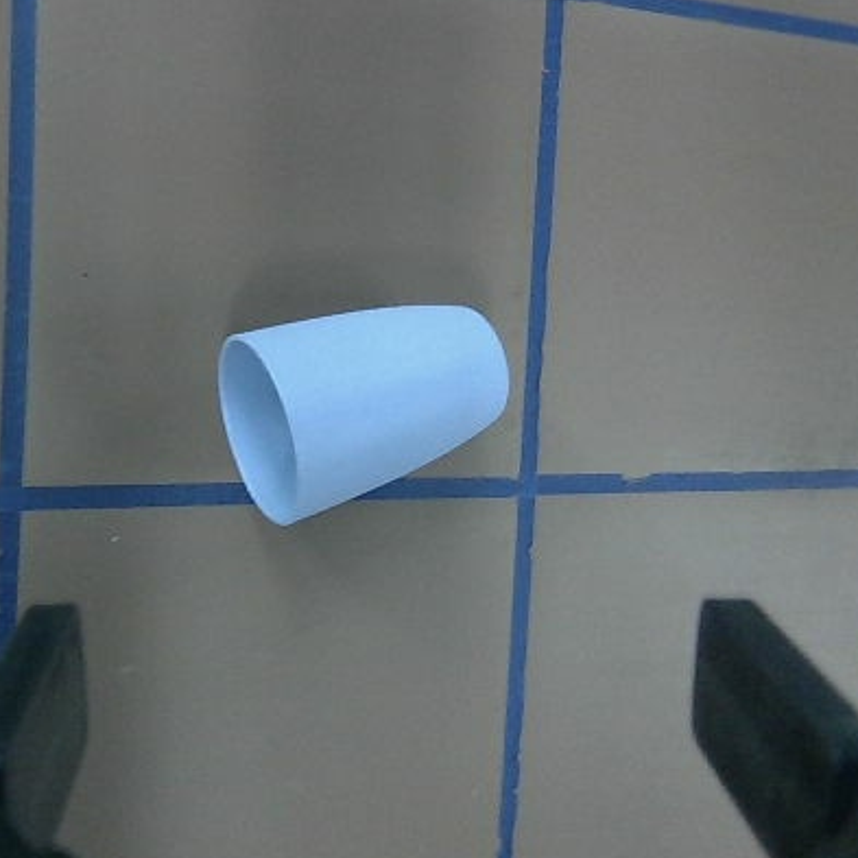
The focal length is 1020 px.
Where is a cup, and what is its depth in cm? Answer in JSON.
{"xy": [337, 404], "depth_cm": 38.2}
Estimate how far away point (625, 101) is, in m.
0.500
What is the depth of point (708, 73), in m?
0.514
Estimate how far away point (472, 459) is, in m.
0.484
